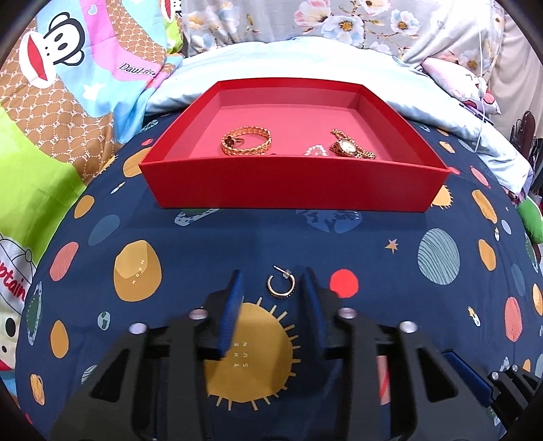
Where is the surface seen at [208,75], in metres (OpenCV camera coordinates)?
(-0.136, -0.311, 0.355)

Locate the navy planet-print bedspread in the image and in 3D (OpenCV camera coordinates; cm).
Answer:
(373, 257), at (7.0, 2.6, 13.0)

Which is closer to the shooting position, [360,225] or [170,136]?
[360,225]

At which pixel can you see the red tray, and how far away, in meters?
[291,184], 0.138 meters

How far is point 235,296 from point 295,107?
0.296 meters

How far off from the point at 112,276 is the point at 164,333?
0.321 ft

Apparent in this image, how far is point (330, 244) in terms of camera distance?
0.453 feet

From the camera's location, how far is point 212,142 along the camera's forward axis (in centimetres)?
23.1

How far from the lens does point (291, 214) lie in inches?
6.07

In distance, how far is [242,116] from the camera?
0.903 ft

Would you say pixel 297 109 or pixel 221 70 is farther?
pixel 221 70

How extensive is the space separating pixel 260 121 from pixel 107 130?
254 millimetres

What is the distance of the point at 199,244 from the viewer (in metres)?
0.141

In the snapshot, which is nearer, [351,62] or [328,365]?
[328,365]

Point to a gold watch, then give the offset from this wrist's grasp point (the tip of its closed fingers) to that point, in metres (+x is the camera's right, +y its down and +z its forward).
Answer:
(350, 149), offset (0.083, -0.110, 0.070)

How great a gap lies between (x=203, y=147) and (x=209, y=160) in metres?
0.118

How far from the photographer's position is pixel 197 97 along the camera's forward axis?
0.978ft

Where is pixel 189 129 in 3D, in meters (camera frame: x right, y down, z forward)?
(-0.092, -0.102, 0.206)

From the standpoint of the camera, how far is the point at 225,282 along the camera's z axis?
0.409 ft

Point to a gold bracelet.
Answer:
(246, 141)

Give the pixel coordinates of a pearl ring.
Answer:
(316, 150)

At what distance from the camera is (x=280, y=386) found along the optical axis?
0.280 ft
